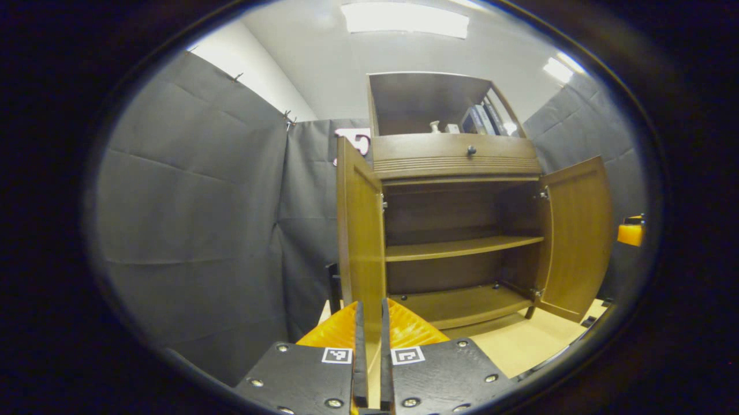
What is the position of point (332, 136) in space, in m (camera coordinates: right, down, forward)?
(-0.267, -0.629, 1.268)

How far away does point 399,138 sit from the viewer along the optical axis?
0.53 m

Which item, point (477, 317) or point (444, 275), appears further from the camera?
point (444, 275)

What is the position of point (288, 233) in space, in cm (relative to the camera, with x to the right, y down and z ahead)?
(-48.1, 15.9, 103.7)

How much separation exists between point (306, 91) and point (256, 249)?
263.4 cm

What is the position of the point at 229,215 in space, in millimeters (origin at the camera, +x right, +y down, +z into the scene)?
(-645, 31, 681)

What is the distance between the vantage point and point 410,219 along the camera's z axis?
2.684 ft

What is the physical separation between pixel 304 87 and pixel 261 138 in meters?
1.88

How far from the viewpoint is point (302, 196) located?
110.4 cm

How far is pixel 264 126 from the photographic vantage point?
38.18 inches

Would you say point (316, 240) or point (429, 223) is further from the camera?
point (316, 240)

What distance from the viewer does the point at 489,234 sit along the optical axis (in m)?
0.76

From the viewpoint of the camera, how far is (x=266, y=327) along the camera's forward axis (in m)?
0.67

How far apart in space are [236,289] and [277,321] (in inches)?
13.48

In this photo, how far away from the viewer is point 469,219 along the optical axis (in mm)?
784

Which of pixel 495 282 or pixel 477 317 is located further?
pixel 495 282

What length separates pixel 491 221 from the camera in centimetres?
76.7

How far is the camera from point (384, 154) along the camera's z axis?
530 mm

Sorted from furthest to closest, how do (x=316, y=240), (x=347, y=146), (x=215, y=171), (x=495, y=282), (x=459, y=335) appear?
(x=316, y=240) > (x=495, y=282) > (x=215, y=171) > (x=459, y=335) > (x=347, y=146)

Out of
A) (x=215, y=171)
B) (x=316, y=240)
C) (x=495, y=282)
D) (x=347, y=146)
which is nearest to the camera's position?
(x=347, y=146)

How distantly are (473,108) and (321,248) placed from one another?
1.21 meters

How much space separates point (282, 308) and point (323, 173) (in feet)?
3.24

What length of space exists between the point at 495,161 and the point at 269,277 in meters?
1.16
